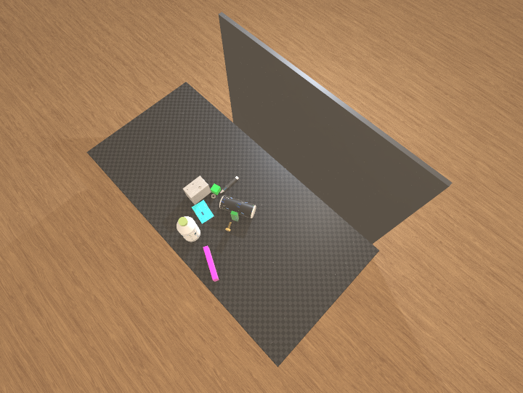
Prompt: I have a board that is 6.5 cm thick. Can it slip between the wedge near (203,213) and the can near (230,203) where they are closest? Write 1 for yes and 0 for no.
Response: 0

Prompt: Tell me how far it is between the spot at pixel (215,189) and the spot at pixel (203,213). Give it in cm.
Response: 10.5 cm

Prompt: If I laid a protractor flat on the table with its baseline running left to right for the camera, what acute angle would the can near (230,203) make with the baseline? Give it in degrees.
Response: 19 deg

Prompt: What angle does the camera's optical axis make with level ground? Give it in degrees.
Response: 67 deg

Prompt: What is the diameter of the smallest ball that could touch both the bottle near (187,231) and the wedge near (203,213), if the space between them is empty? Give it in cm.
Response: 2.0 cm

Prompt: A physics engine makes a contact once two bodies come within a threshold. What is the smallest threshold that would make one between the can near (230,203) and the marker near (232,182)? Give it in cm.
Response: 2.9 cm

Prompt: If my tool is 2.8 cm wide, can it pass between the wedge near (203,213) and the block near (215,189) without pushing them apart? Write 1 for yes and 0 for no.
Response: 1

